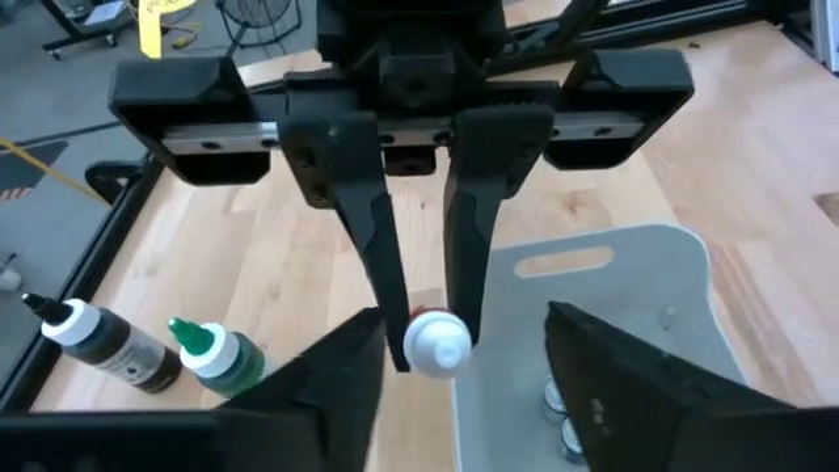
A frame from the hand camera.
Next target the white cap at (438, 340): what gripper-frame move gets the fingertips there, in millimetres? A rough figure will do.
6 left, then 5 down, then 4 back
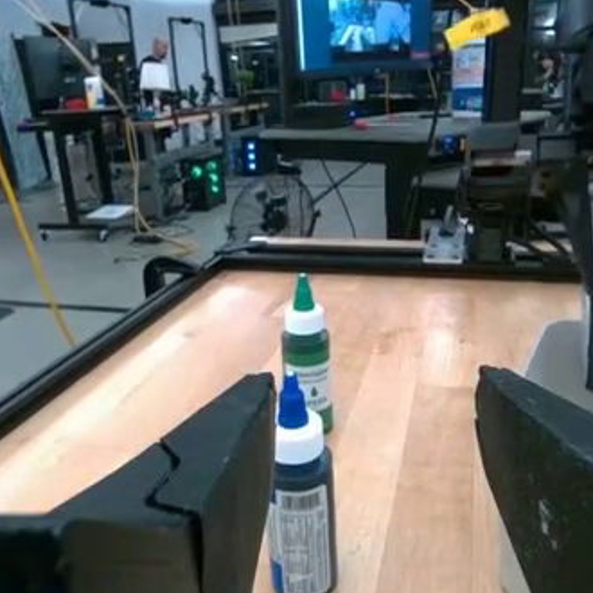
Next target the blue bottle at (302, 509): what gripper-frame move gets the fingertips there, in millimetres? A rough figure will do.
18 left, then 141 down, then 127 forward
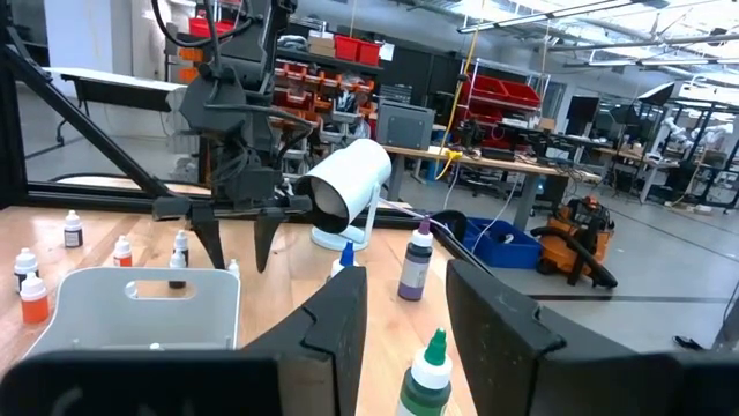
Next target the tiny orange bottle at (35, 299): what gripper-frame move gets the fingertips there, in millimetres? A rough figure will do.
328 left, then 147 down, then 201 forward
